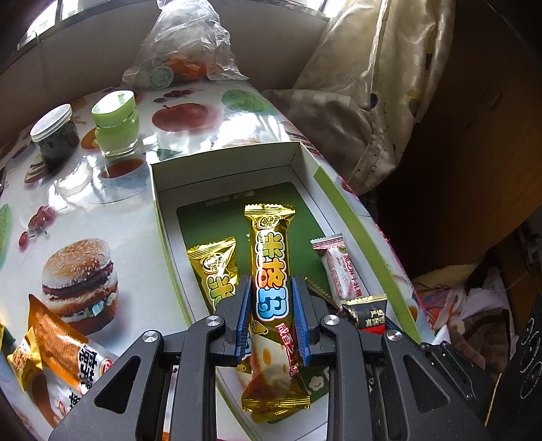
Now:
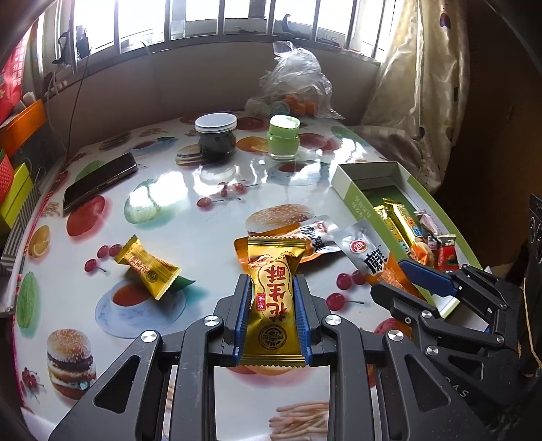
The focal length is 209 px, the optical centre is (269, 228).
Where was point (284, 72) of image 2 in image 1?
[164, 28]
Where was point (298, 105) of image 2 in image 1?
[187, 67]
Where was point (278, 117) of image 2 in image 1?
[107, 97]
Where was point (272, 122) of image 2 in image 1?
[93, 108]
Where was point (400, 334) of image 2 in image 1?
on the gripper
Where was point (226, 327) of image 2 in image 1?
on the gripper
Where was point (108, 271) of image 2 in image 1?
out of view
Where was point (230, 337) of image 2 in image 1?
on the gripper
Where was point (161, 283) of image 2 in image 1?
out of view
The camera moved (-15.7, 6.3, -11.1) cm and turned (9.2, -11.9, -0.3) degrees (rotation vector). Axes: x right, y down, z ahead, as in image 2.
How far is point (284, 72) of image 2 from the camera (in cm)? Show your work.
Same point in image 1: (164, 28)
Lens distortion: too large to triangulate
Estimated depth: about 37.4 cm
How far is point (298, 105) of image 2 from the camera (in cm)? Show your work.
Same point in image 1: (187, 67)
Lens distortion: too large to triangulate
Estimated depth: about 45.0 cm
